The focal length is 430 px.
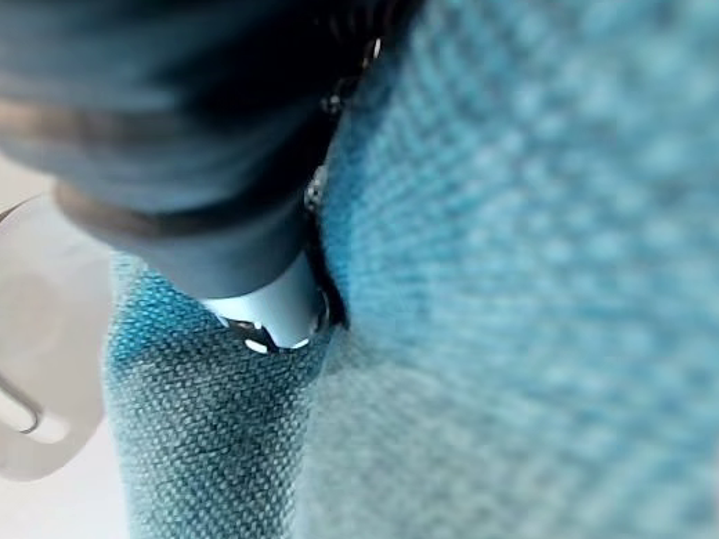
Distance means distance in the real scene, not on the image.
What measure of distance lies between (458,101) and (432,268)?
0.088ft

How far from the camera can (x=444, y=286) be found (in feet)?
0.244

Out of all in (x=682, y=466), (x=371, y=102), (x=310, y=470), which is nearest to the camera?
(x=682, y=466)

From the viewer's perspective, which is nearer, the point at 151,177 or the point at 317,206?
the point at 151,177

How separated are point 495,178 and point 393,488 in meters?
0.062

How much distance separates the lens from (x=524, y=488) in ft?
0.214

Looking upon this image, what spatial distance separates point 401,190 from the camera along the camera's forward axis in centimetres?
7.7

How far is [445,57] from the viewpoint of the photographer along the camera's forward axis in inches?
2.49

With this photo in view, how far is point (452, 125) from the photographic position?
65 mm

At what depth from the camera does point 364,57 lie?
7.2cm

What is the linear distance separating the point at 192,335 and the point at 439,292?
0.066 meters

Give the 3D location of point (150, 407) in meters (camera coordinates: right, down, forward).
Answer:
(-0.052, 0.034, 0.106)

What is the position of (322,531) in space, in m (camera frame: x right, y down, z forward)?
(-0.008, 0.058, 0.097)

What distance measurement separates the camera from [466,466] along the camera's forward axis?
7.4 centimetres

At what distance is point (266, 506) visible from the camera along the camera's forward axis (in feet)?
0.343

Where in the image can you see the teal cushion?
(531, 260)

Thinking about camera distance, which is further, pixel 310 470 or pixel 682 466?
pixel 310 470

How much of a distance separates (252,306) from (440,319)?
4.3 centimetres
